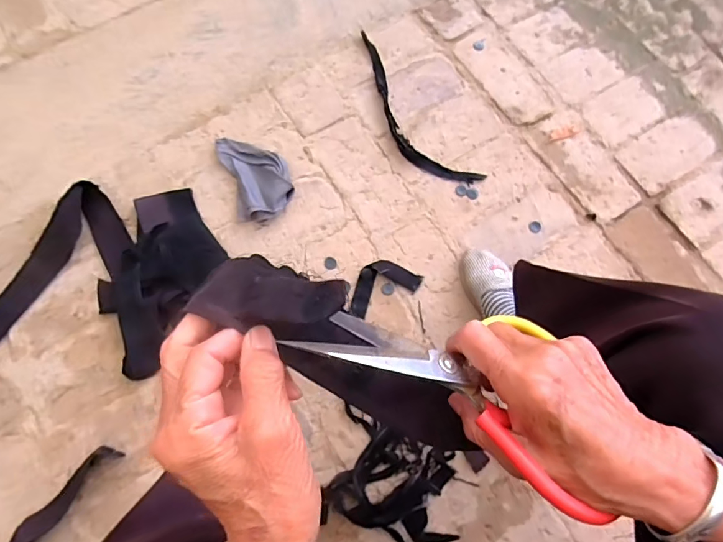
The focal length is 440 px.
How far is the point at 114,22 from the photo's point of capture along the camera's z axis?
3.092ft

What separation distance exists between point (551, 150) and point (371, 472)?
0.66 m

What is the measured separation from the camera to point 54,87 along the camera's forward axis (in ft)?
2.91

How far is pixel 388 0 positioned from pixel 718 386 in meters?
0.95

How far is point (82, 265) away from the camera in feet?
2.59

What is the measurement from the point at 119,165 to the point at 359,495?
28.21 inches

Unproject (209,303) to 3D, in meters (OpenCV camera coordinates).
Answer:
(-0.086, 0.019, 0.257)

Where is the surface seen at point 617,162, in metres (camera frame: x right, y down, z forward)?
(0.492, -0.208, 0.831)

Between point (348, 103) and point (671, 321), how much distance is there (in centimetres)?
71.3

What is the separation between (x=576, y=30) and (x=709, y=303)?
847 millimetres

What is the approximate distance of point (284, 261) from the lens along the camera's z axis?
78.1 centimetres

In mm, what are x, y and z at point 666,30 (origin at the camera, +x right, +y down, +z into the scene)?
(645, -507, 910)

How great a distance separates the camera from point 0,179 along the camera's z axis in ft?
2.76

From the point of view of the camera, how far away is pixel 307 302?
23.2cm

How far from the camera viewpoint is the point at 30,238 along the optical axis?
807 millimetres

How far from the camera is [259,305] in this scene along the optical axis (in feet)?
0.79

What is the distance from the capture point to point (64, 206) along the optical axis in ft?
2.54

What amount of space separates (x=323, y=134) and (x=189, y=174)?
26.0 centimetres

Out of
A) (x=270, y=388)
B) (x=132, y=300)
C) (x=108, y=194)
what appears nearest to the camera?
(x=270, y=388)

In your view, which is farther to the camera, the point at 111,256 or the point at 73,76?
the point at 73,76

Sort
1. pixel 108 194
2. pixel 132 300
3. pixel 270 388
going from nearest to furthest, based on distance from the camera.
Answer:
pixel 270 388 → pixel 132 300 → pixel 108 194

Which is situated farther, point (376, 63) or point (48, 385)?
point (376, 63)

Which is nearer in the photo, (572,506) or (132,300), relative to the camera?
(572,506)
